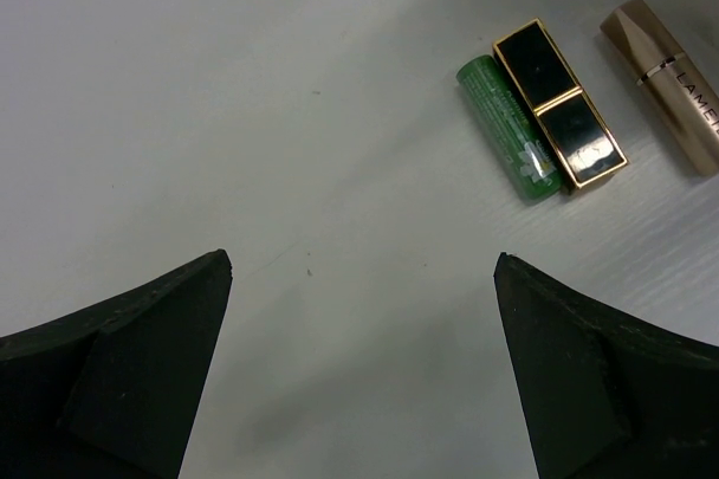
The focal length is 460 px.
Prompt: Where, right or left, would the green tube @ (513, 136) be in a top-bottom flipped copy of the picture?
Response: right

Prompt: Which of the image's two halves, right or left, should you print if you want the rose-gold lipstick tube @ (692, 110) in the print?
Response: right

Prompt: Suppose the green tube @ (513, 136) and a cup placed at the exact middle of the image trade positions. Which way does the green tube @ (513, 136) travel, right or left?
Response: left

